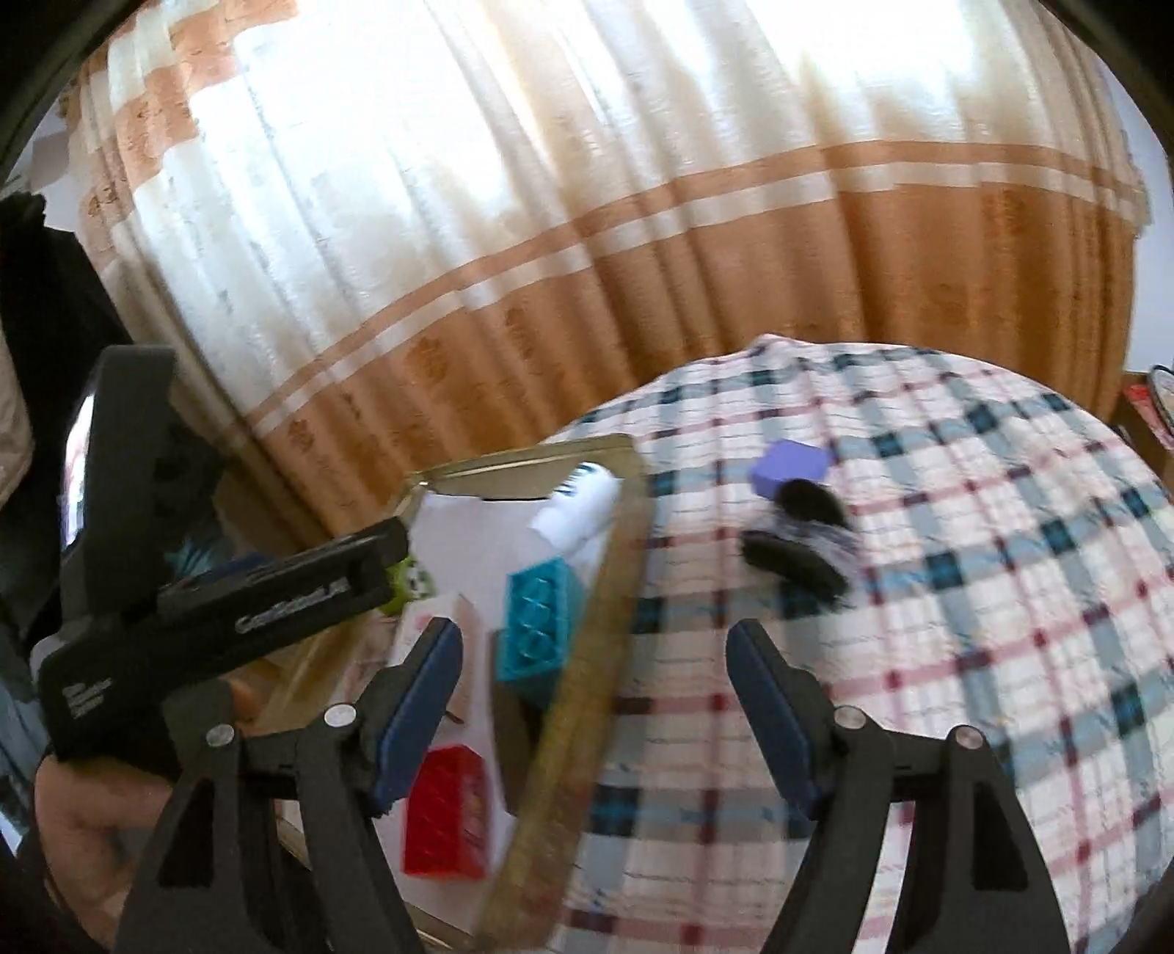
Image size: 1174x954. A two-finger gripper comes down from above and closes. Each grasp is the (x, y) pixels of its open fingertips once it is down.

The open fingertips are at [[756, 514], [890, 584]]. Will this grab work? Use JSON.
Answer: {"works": true}

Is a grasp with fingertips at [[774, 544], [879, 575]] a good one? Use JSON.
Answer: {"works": false, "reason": "finger_hits_object"}

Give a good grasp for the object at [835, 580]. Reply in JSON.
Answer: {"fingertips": [[737, 534], [880, 574]]}

